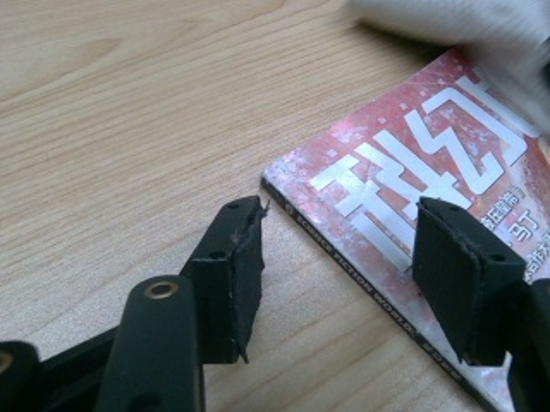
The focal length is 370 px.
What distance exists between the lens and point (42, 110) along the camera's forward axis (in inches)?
5.30

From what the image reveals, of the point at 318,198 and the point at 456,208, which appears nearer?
the point at 456,208

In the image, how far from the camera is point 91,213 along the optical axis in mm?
115

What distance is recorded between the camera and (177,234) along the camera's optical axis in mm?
114

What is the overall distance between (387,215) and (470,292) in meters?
0.05

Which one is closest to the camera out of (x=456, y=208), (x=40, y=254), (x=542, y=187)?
(x=456, y=208)

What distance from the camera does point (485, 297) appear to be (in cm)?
6.2

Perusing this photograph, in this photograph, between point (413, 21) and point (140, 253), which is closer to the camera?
point (140, 253)

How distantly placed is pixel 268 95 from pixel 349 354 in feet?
0.33

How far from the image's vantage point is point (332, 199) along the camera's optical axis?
0.12 metres

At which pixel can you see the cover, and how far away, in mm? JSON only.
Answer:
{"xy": [385, 172], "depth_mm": 126}

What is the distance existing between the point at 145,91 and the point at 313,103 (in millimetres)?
64

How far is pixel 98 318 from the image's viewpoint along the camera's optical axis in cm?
9.9

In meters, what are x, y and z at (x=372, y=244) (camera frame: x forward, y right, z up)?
(0.112, 0.030, -0.012)

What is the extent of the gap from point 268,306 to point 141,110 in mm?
85

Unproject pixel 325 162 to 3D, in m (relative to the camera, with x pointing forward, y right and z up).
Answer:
(0.127, 0.018, 0.015)

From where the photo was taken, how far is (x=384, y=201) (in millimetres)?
118

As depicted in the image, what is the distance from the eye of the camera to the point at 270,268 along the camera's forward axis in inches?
4.33
